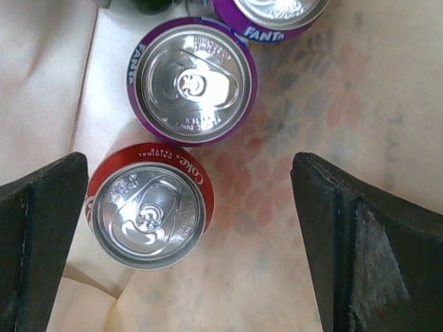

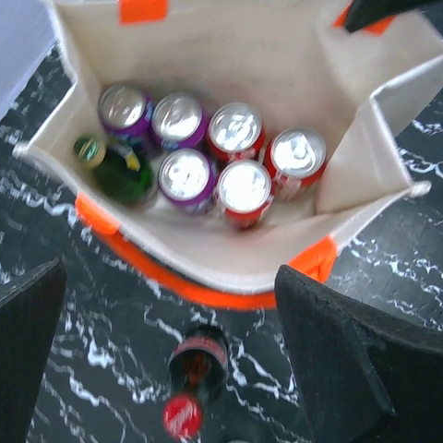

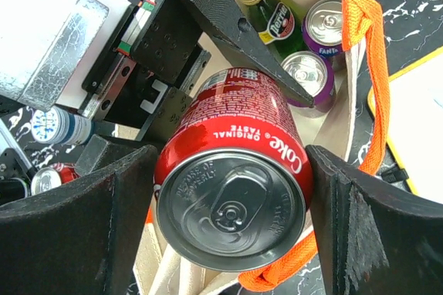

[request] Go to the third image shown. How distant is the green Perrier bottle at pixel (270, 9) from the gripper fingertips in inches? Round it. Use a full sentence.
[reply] Measured from the fingertips, the green Perrier bottle at pixel (270, 9) is 8 inches away.
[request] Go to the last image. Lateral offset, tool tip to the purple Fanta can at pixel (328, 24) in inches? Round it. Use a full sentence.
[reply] For the fingers to line up with the purple Fanta can at pixel (328, 24), the hand should shift 4 inches to the right.
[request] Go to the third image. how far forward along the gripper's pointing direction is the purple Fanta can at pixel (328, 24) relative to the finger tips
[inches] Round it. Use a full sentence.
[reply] The forward offset of the purple Fanta can at pixel (328, 24) from the gripper's fingertips along the approach axis is 8 inches.
